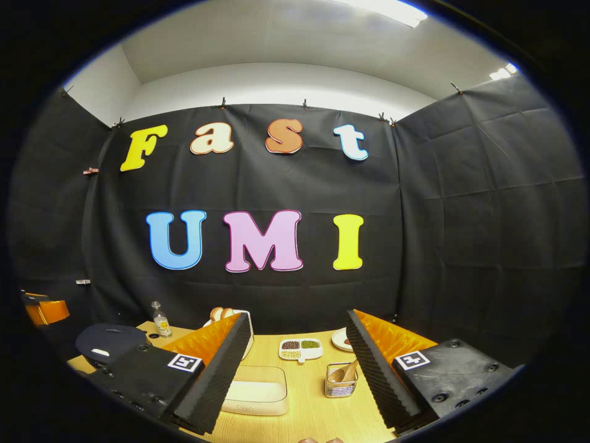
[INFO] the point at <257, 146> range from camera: 0.977 meters
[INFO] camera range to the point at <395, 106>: 1.508 meters
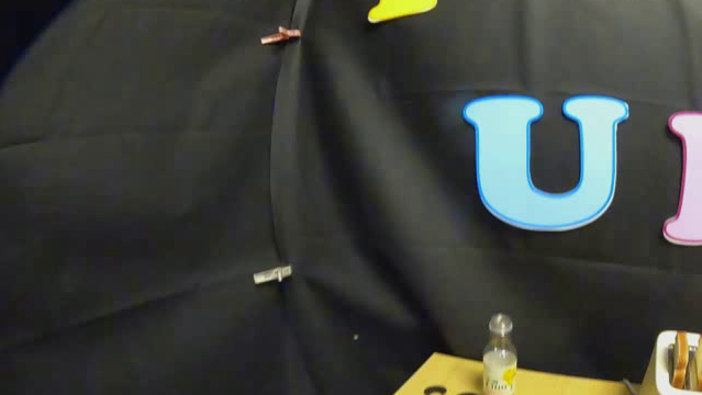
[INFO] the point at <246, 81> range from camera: 0.866 meters
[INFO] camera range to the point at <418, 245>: 0.732 meters
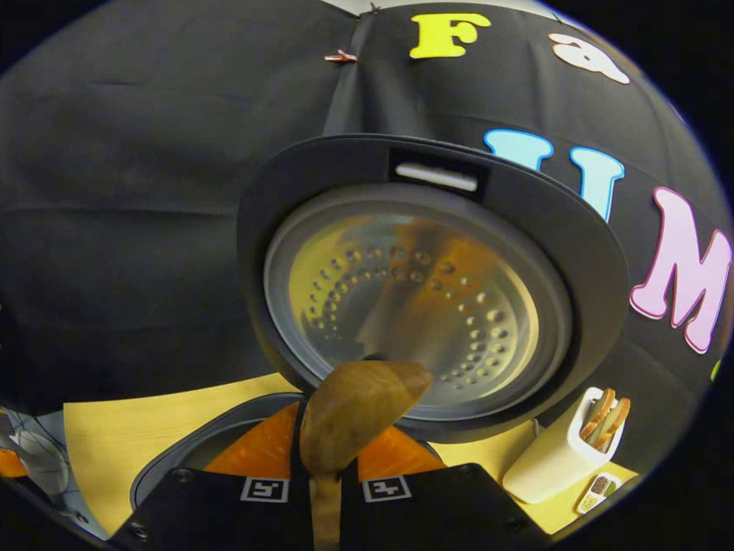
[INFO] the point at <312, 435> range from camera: 0.079 meters
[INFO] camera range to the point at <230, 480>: 0.053 meters
